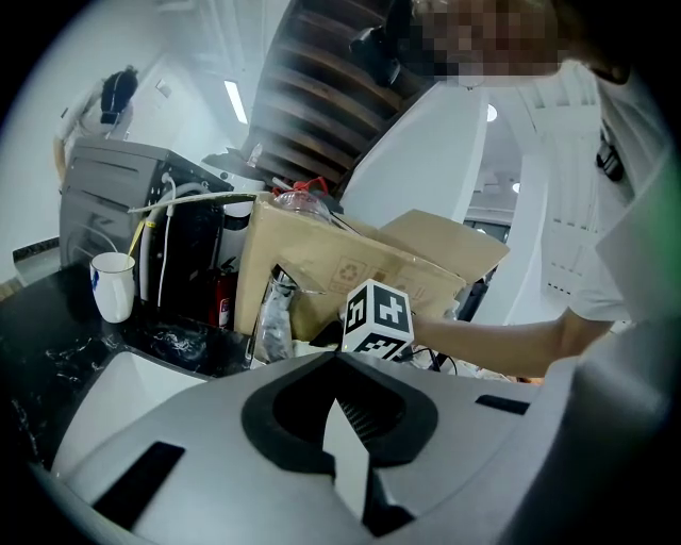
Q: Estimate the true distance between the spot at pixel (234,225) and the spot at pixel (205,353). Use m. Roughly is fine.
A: ~1.08 metres.
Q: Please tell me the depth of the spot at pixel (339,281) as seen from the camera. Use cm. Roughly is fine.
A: ~28 centimetres.
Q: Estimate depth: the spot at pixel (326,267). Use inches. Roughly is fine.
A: ~11 inches.
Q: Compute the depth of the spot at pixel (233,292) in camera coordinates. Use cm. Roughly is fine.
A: ~80 centimetres.
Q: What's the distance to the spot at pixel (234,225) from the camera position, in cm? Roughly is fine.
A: ~101 centimetres.
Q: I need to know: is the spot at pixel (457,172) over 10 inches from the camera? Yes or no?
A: Yes.
